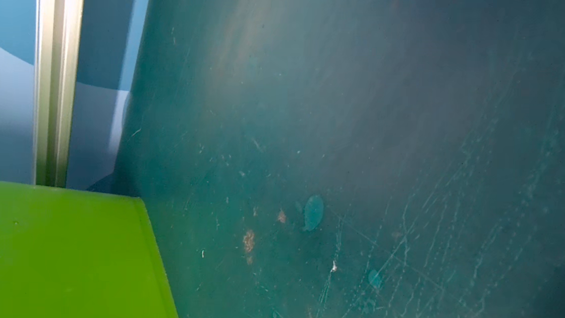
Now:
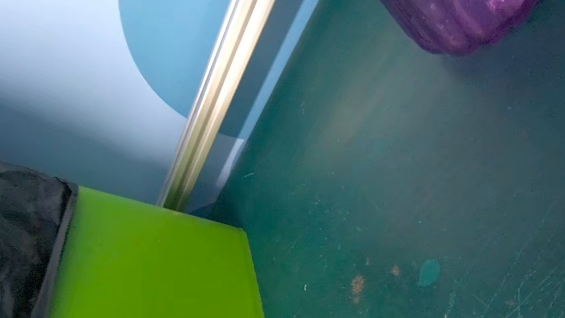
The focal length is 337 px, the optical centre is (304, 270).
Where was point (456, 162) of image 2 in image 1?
[326, 66]
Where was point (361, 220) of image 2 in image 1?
[243, 163]
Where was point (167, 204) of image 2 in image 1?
[40, 180]
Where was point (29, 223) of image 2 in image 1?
out of view
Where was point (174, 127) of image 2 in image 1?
[28, 82]
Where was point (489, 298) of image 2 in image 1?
[375, 232]
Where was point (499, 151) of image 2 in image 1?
[368, 39]
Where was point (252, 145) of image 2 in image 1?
[135, 95]
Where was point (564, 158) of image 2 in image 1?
[438, 30]
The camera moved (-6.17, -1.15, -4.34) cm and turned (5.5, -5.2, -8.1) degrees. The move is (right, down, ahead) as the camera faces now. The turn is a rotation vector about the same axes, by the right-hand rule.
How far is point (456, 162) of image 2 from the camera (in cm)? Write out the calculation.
Same point in image 1: (326, 66)
Lens distortion: small, but non-square pixels can throw off triangulation
Depth ≈ 22.8 cm
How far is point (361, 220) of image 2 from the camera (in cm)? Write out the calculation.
Same point in image 1: (243, 163)
Lens distortion: small, but non-square pixels can throw off triangulation
Depth ≈ 29.2 cm
